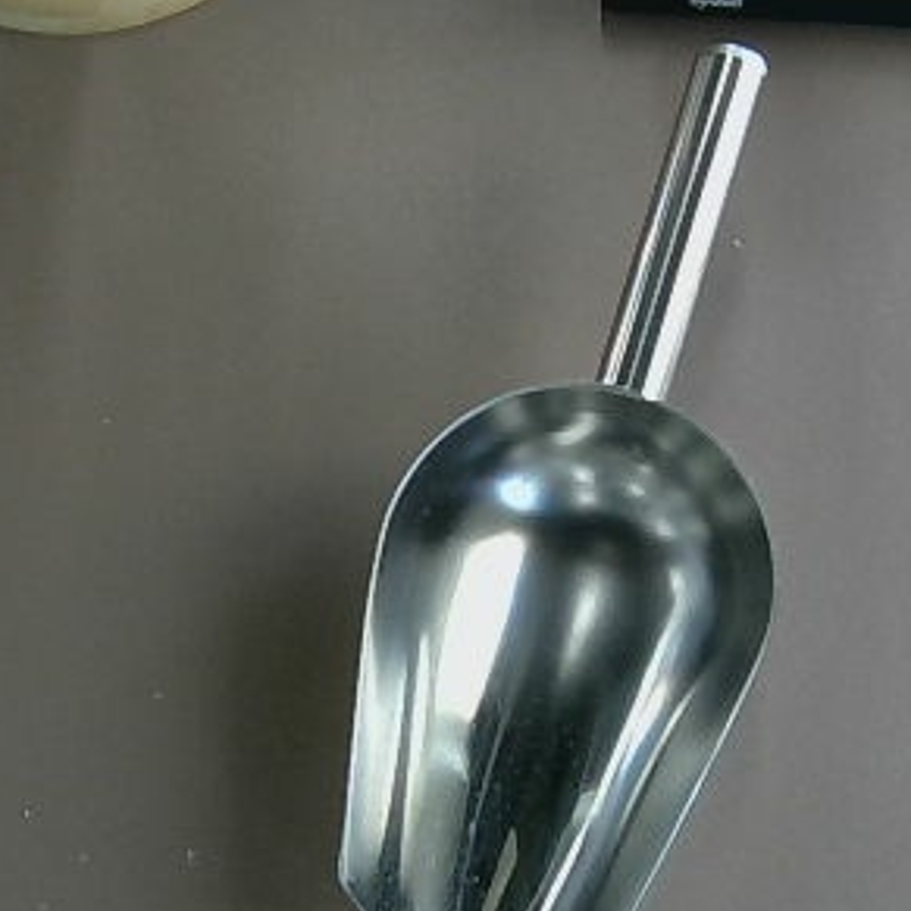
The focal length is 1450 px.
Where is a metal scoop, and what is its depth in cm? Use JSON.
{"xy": [571, 565], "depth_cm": 36.5}
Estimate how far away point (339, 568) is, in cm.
38.7
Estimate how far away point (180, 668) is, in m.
0.38
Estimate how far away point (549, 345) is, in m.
0.40
